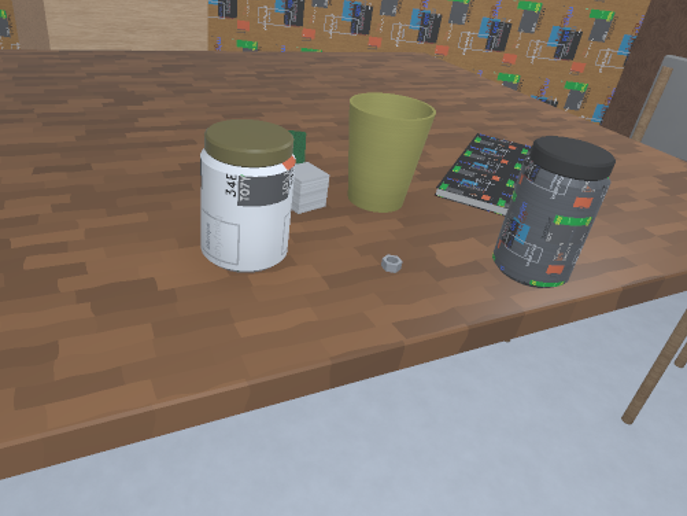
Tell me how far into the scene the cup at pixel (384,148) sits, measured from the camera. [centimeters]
53.0

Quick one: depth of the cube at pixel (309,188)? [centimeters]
54.4

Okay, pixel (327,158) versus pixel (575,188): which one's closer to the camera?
pixel (575,188)

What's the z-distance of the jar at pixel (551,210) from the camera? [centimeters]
44.9

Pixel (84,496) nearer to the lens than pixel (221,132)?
no

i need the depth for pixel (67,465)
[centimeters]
113.2

